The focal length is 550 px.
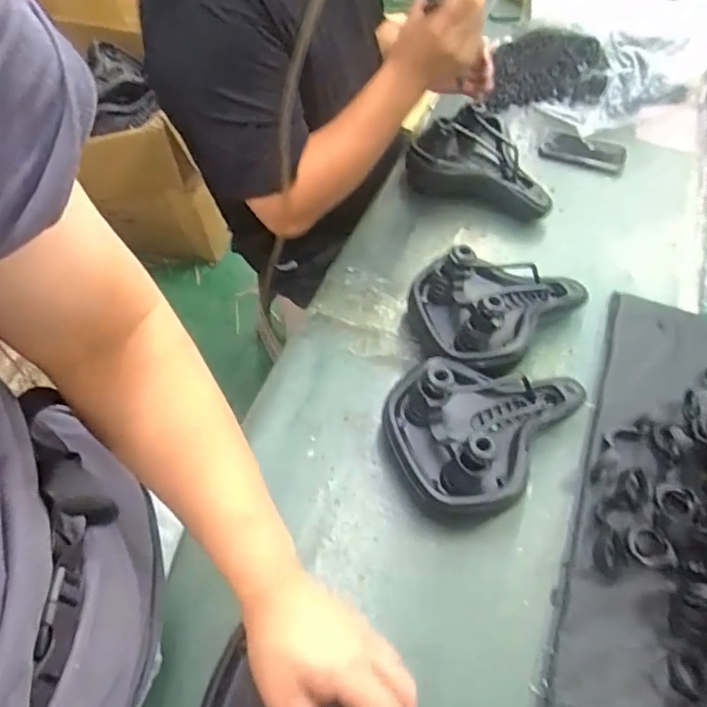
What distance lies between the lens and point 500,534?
61.3 cm

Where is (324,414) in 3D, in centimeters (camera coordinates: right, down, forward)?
(-3.7, 7.7, 69.9)

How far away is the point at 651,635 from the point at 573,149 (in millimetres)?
833

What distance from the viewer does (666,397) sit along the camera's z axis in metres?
0.708

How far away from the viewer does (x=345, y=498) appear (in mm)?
642

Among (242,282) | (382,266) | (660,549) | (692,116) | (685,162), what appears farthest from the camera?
(242,282)

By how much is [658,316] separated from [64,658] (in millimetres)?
766

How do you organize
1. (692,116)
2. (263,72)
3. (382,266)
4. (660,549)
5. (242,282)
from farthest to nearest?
(242,282) → (692,116) → (382,266) → (263,72) → (660,549)

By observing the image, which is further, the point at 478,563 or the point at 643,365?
the point at 643,365

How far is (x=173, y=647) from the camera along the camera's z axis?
572 mm

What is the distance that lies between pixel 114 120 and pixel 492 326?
1.280 metres

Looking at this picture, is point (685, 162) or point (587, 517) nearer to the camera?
point (587, 517)

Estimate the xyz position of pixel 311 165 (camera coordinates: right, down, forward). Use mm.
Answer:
(-60, -267, 778)

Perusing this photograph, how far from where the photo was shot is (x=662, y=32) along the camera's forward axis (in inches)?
43.99

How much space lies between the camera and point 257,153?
0.770 m

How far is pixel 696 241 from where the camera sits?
880 millimetres

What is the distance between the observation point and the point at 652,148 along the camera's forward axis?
102.7 cm

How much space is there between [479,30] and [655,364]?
486mm

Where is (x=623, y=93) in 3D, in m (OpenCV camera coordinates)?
(0.509, -0.489, 1.031)

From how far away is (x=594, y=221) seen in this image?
2.981 feet

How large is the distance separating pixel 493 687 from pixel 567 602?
11.6 centimetres

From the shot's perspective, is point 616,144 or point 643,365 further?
point 616,144

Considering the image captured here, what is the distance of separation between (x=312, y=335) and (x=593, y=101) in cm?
77.7
